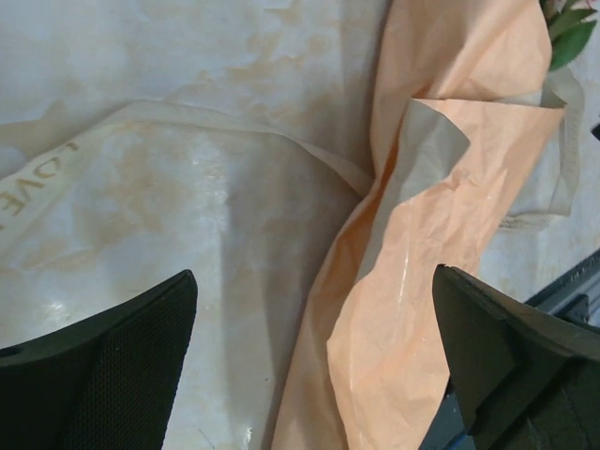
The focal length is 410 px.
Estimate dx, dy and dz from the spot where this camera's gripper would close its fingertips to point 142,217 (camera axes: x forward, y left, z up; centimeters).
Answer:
(6.1, 8.7, 2.3)

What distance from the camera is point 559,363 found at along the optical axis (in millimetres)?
70

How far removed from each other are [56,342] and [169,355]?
40 millimetres

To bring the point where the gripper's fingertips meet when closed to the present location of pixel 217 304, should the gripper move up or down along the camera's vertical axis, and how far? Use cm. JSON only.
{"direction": "down", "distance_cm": 2.7}

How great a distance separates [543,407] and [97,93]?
20.6 cm

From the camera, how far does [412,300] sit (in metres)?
0.26

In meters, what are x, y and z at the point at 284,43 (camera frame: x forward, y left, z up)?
(0.244, 0.009, 0.110)

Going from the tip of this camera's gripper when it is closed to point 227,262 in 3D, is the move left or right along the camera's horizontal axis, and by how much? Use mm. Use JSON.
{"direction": "left", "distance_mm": 50}

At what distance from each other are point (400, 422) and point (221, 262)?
164mm

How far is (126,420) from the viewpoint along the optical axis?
0.309ft

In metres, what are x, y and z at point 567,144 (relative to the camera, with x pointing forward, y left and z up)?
(0.503, -0.346, 0.104)

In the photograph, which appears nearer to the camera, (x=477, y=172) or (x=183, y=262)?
(x=183, y=262)

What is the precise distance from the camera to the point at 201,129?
22.2 cm

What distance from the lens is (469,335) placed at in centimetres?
11.3

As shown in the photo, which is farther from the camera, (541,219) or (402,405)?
(541,219)

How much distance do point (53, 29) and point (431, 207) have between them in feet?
0.72

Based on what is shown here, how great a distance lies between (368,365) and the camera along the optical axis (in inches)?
9.78

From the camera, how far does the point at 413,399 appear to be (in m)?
0.28

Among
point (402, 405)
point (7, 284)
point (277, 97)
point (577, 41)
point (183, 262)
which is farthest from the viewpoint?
point (577, 41)

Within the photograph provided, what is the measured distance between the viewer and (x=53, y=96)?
0.18 metres

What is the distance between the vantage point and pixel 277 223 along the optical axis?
0.26 metres

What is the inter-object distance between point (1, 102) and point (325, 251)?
7.64 inches

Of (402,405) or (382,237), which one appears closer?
(382,237)

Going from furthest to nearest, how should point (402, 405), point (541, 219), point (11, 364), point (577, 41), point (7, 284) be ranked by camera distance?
point (541, 219), point (577, 41), point (402, 405), point (7, 284), point (11, 364)

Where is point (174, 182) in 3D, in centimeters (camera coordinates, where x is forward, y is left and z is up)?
(21.7, 6.6, 2.3)

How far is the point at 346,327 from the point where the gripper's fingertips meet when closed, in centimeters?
8.6

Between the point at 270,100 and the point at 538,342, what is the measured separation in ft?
0.67
